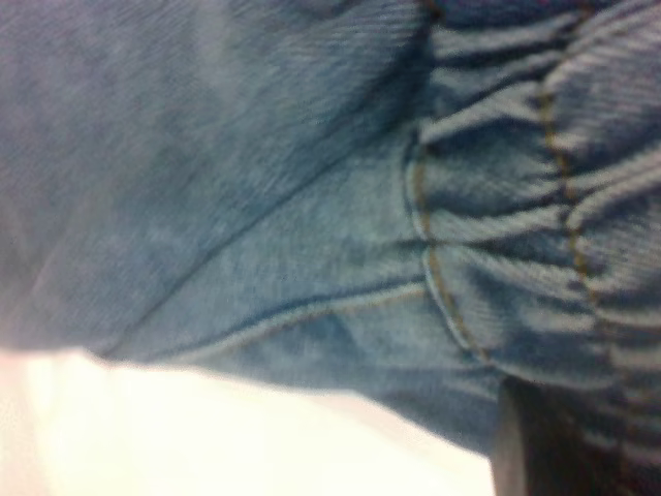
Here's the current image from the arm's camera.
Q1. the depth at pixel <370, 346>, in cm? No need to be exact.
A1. Approximately 15 centimeters.

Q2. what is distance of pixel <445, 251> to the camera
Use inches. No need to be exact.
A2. Approximately 5 inches.

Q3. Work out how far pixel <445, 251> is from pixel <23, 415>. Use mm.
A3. Approximately 317 millimeters.

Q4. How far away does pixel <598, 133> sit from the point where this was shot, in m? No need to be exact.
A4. Approximately 0.11 meters.

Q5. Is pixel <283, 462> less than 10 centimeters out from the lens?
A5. No.

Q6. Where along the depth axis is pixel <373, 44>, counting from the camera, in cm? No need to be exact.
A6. Approximately 13 centimeters.

